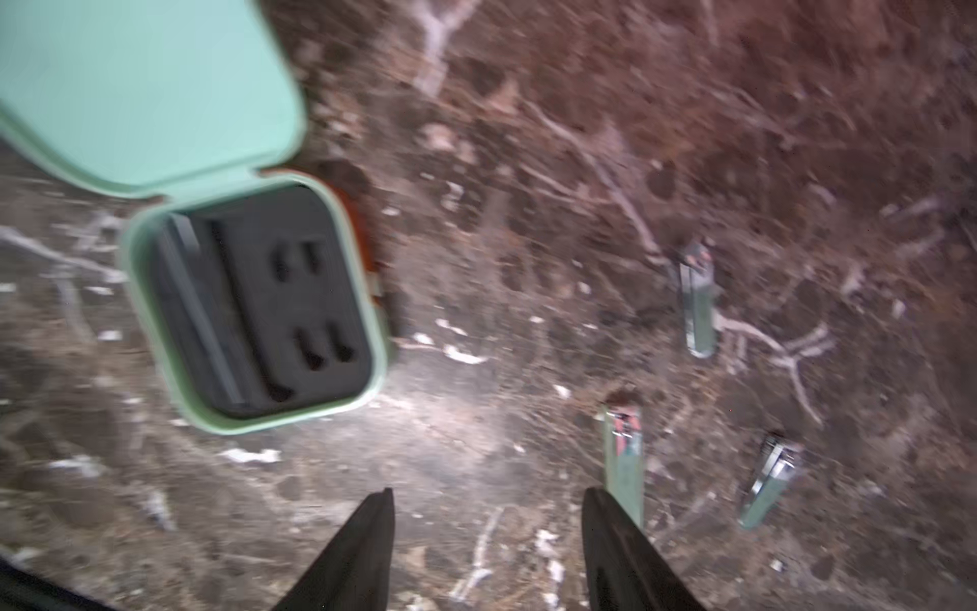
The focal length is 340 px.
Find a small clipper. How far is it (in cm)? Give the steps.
Position in the image: (778, 465)
Opposite edges: (756, 525), (786, 441)
Span in the image = sqrt((786 - 756)**2 + (525 - 441)**2) = 89 px
True span ~ 5.2 cm
Depth = focal length * true span / span in the image = 340 * 5.2 / 89 = 19.9 cm
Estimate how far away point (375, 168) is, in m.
0.166
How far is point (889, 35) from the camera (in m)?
0.157
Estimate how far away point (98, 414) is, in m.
0.190
